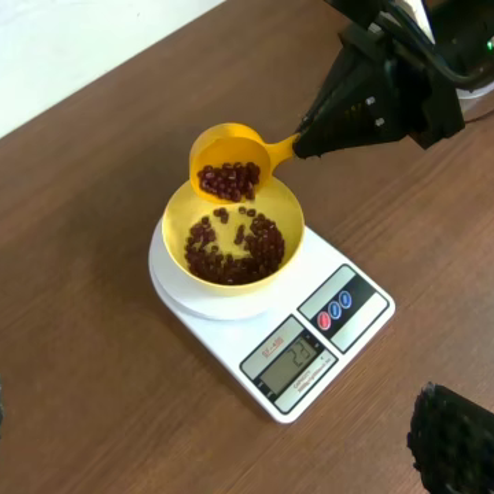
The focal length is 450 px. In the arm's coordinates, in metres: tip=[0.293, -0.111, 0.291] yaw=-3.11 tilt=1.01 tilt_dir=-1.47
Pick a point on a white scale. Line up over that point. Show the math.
White scale: at (284, 334)
Where the gripper would land: (249, 487)
Error right in the picture ≈ 0.035 m
Error up in the picture ≈ 0.119 m
Picture right, in the arm's axes = (cos(yaw), sin(yaw)) = (cos(-3.11), sin(-3.11)) = (-1.000, -0.032)
Picture up, in the arm's axes = (-sin(yaw), cos(yaw)) = (0.032, -1.000)
Move = error right × picture right + error up × picture up = 0.035 × (-1.000, -0.032) + 0.119 × (0.032, -1.000) = (-0.031, -0.120) m
Target = tip + move = (0.293, -0.111) + (-0.031, -0.120) = (0.262, -0.231) m
Length of the move = √((-0.031)² + (-0.120)²) = 0.124 m
Lined up before moving (within 0.02 m)? 0.124 ≥ 0.02, so no
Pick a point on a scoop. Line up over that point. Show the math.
Scoop: at (229, 143)
Where the gripper would land: (249, 487)
Error right in the picture ≈ -0.003 m
Error up in the picture ≈ 0.214 m
Picture right, in the arm's axes = (cos(yaw), sin(yaw)) = (cos(-3.11), sin(-3.11)) = (-1.000, -0.032)
Picture up, in the arm's axes = (-sin(yaw), cos(yaw)) = (0.032, -1.000)
Move = error right × picture right + error up × picture up = -0.003 × (-1.000, -0.032) + 0.214 × (0.032, -1.000) = (0.010, -0.214) m
Target = tip + move = (0.293, -0.111) + (0.010, -0.214) = (0.303, -0.325) m
Length of the move = √(0.010² + (-0.214)²) = 0.214 m
Lined up before moving (within 0.02 m)? 0.214 ≥ 0.02, so no
